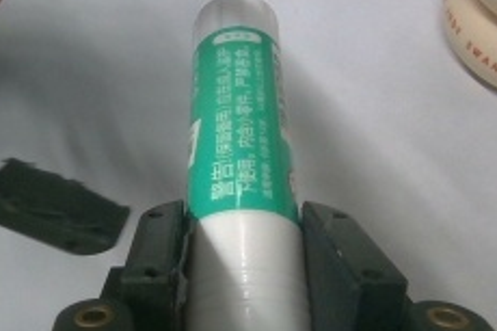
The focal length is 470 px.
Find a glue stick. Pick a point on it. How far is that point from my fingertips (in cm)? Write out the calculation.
Where the fingertips would meet: pixel (233, 245), depth ≈ 11.2 cm
Glue stick: pixel (249, 321), depth ≈ 7.2 cm
Forward = object depth − fingertip depth = 7.2 − 11.2 = -4.0 cm
Right of the fingertips ≈ -0.1 cm
Down from the fingertips ≈ 0.9 cm
Total distance = √(forward² + right² + down²) = √((-4.0)² + (-0.1)² + 0.9²) = 4.1 cm
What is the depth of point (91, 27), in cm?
29.4
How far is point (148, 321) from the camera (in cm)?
6.9
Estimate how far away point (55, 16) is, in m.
0.309
